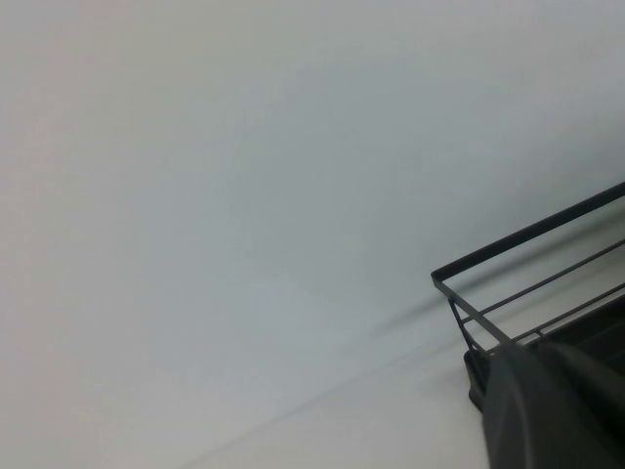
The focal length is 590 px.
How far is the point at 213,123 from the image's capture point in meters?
0.473

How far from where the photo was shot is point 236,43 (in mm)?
456

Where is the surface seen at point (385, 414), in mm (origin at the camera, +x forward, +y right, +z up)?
(564, 72, -159)

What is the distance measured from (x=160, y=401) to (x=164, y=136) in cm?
24.9

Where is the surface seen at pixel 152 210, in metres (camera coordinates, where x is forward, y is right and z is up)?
(0.486, -0.128, 0.030)

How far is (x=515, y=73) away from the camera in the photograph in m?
0.516

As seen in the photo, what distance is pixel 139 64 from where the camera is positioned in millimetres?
447

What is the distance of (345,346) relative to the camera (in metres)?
0.581

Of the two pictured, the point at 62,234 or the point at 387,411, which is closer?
the point at 62,234

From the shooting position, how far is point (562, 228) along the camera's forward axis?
594mm

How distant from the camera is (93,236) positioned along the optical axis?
48.3 centimetres

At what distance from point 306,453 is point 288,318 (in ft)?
0.419

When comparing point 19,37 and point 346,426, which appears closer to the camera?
point 19,37

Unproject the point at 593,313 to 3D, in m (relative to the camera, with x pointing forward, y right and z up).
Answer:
(0.551, 0.262, -0.060)

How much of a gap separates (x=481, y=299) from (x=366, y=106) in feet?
0.785

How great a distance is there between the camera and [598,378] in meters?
0.095

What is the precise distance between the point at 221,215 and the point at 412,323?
0.223 meters

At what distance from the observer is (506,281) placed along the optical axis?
0.603m

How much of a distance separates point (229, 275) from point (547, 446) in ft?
1.507

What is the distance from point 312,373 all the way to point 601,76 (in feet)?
1.256
